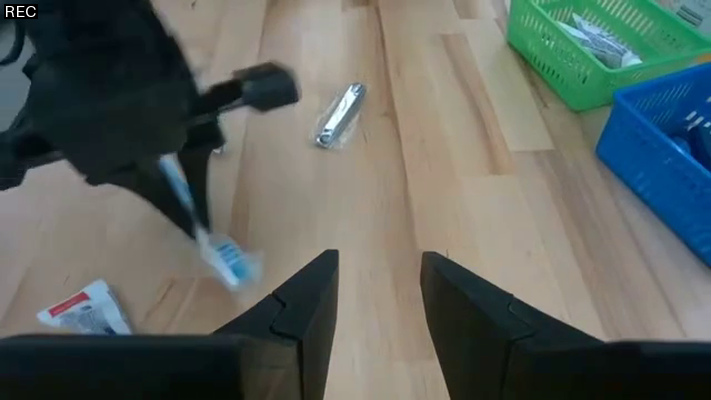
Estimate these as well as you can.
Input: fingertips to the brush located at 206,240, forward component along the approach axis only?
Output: 0.129m
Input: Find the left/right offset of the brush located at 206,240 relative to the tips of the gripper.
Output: 0.113m to the left
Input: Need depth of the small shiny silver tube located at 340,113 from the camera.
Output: 0.319m
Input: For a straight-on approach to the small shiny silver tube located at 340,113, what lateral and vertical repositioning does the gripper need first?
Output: 0.022m to the left / 0.017m up
